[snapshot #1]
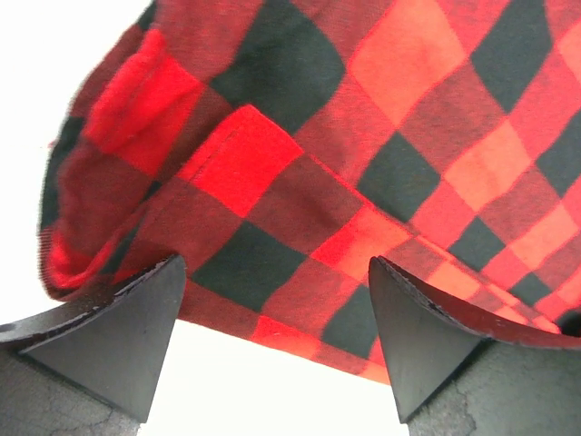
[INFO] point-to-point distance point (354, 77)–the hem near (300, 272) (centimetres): 9
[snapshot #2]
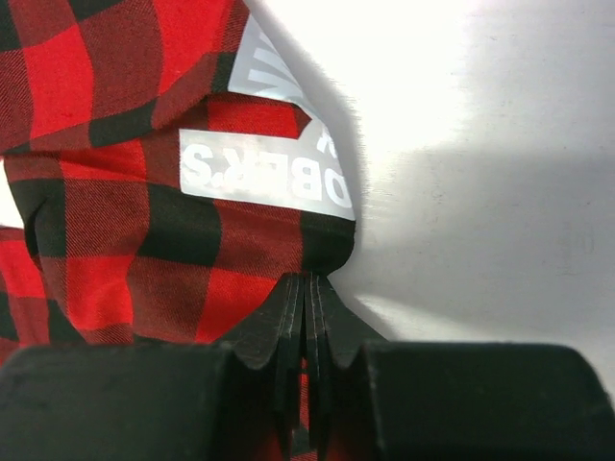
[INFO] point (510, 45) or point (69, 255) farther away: point (69, 255)
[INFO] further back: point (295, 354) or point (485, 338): point (485, 338)
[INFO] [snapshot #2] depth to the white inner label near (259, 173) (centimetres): 13
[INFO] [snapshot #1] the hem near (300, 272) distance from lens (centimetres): 17
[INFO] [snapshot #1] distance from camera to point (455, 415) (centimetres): 7
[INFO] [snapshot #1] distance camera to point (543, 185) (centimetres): 20
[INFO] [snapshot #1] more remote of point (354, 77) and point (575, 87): point (575, 87)
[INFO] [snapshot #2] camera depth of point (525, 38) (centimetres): 10
